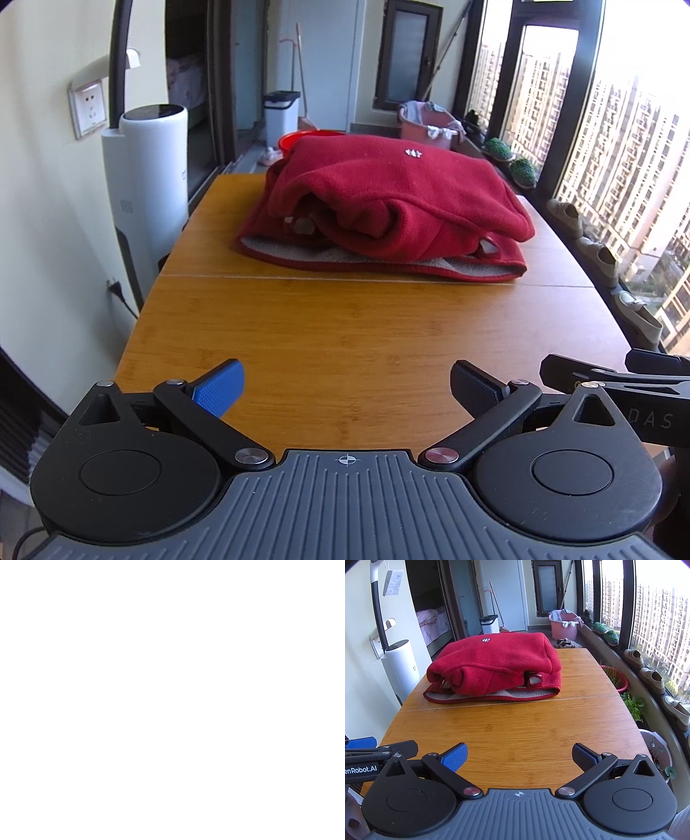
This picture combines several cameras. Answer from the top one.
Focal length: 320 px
How far into the scene is the spot at (478, 386), counting from the camera in cm? 11.0 centimetres, roughly.
How far into the scene is the wooden counter seen at (345, 336), counting from the camera in cm? 29.1 centimetres, roughly.
How far into the scene is the folded red fleece jacket seen at (388, 206), counting from the camera in cm? 29.8 centimetres, roughly.
